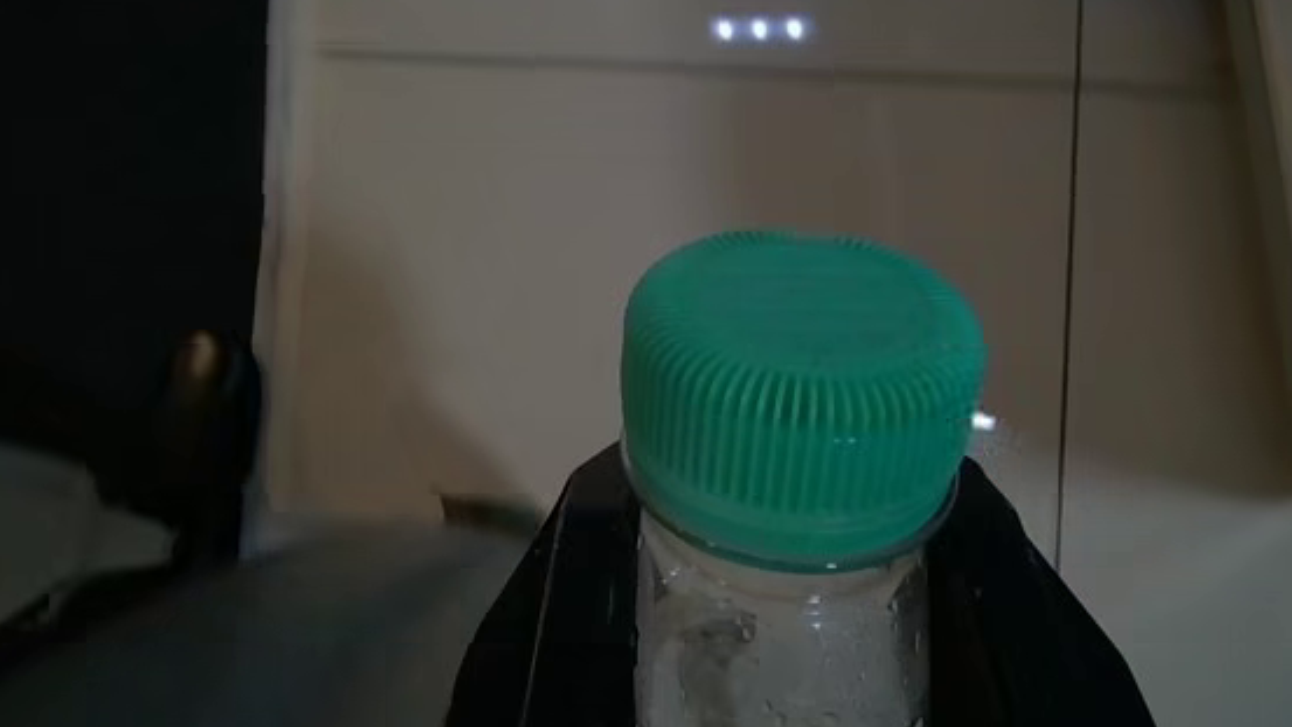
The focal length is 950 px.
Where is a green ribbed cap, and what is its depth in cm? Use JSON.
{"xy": [807, 370], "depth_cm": 6.6}
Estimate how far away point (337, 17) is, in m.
0.710
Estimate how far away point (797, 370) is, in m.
0.066
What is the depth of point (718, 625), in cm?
7.5
